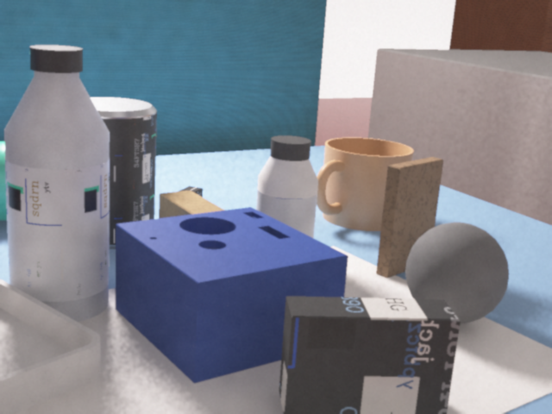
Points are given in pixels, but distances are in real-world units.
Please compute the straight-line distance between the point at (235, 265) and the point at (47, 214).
11.8 cm
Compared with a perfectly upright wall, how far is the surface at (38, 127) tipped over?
29°
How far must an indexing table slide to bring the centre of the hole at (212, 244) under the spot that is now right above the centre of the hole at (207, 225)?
3.6 cm
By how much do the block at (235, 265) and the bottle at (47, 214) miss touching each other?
0.6 cm
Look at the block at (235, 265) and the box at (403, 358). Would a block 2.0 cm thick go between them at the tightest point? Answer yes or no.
yes
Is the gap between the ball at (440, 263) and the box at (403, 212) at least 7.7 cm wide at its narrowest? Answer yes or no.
no
